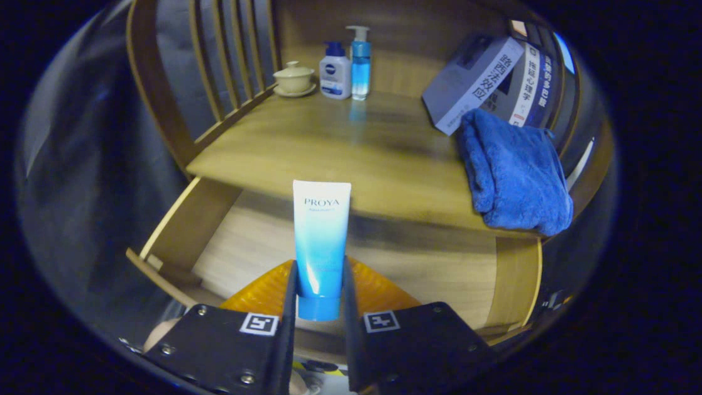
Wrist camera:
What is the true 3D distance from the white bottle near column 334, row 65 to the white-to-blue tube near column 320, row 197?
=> 12.6 inches
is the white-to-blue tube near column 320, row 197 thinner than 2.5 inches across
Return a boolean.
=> true
